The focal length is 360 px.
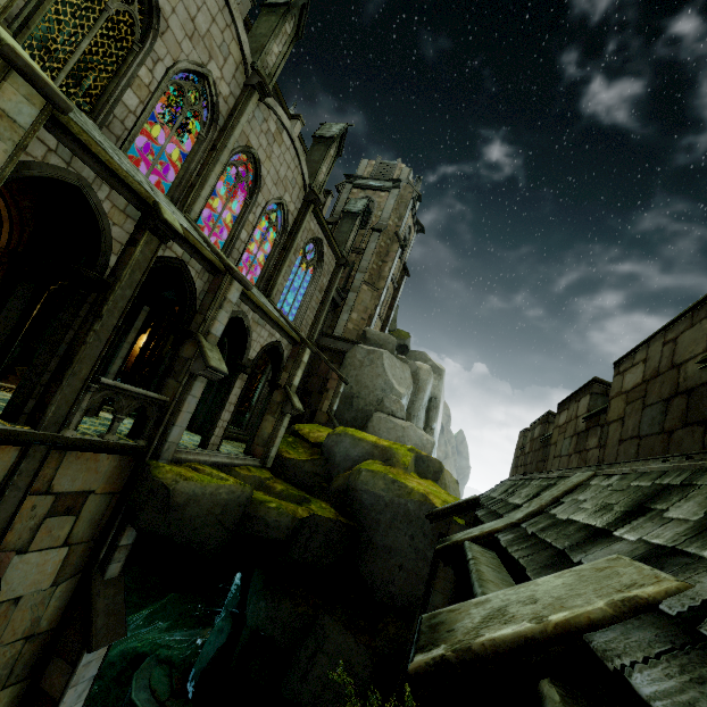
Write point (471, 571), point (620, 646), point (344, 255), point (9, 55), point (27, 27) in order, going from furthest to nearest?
point (344, 255) → point (27, 27) → point (9, 55) → point (471, 571) → point (620, 646)

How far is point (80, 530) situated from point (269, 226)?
45.5ft

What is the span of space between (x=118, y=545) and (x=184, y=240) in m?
7.84

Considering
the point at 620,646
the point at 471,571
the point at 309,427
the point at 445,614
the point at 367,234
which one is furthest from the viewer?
the point at 367,234

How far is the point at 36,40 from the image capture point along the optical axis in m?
17.9

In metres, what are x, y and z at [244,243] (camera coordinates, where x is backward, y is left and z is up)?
(-15.93, 4.75, 4.78)

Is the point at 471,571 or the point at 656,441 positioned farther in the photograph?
the point at 656,441

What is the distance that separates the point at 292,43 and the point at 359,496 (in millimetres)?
18413

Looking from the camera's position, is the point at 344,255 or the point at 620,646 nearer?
the point at 620,646

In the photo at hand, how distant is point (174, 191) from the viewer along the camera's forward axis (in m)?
12.3

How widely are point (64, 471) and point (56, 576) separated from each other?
2.65 metres

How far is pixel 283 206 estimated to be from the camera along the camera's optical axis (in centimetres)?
1789

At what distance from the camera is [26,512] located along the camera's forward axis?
732 centimetres

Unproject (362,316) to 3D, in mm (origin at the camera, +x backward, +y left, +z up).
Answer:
(-27089, -617, 2741)

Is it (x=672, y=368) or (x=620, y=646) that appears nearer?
(x=620, y=646)

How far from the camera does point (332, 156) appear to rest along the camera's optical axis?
2047cm

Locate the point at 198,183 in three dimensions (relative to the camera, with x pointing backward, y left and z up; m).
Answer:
(-12.57, 5.34, 5.84)

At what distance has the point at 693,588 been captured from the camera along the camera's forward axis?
171 centimetres

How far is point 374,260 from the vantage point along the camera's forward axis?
2827 cm

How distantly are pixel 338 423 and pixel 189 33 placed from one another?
1796 centimetres

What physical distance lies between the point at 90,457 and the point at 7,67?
285 inches

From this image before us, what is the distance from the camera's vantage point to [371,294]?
2757cm

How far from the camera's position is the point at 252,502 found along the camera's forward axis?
11276 mm
